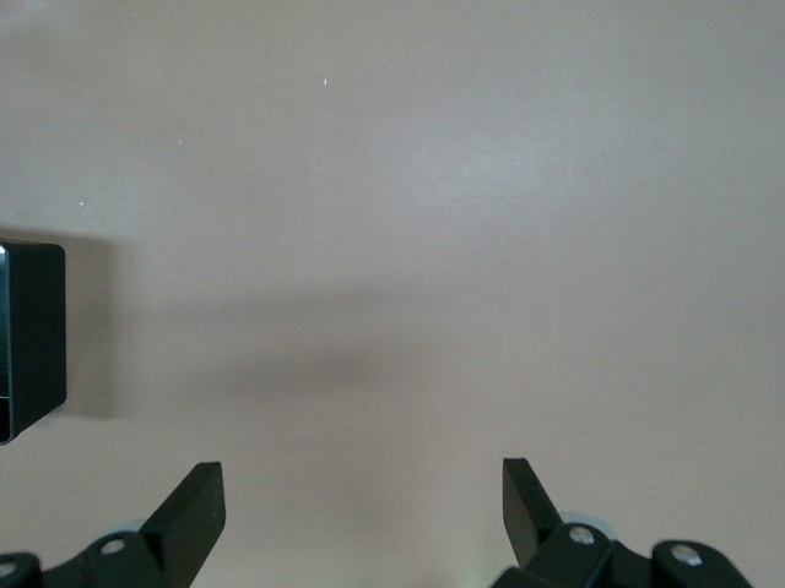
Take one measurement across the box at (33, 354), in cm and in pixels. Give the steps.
Real size ≈ 22.3 cm
Edge pixels: (33, 243), (33, 423)
Apparent size = 423 - 243 = 180 px
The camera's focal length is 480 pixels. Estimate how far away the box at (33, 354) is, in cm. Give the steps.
Distance = focal length * real size / apparent size = 480 * 22.3 / 180 = 59.5 cm
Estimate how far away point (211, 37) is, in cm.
58.2
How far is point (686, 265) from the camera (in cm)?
60.4
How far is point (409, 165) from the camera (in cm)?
59.7
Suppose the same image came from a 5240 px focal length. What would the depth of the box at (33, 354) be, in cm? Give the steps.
Distance = focal length * real size / apparent size = 5240 * 22.3 / 180 = 649.2 cm
